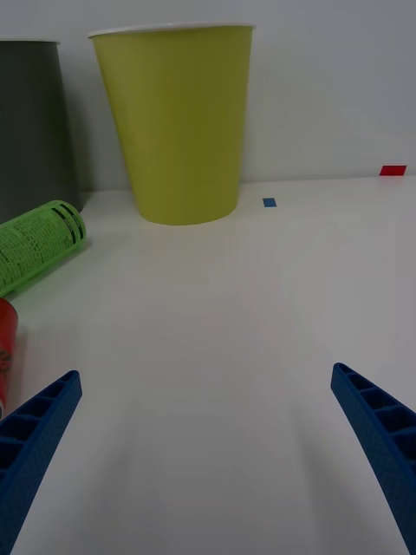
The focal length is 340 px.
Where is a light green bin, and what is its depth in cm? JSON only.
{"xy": [177, 122], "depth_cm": 40.1}
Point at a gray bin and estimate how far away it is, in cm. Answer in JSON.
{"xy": [30, 122], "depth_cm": 42.2}
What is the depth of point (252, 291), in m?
0.343
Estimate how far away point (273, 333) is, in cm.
29.2
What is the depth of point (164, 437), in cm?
21.7
